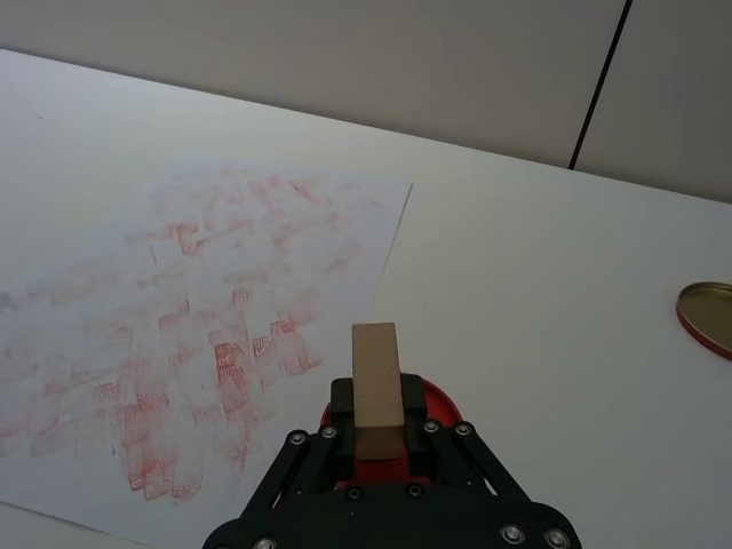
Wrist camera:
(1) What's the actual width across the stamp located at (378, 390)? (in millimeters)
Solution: It's about 17mm across.
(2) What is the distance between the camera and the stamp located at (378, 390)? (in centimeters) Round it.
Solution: That's 16cm.
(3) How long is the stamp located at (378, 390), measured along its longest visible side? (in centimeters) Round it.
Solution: It's 5cm long.
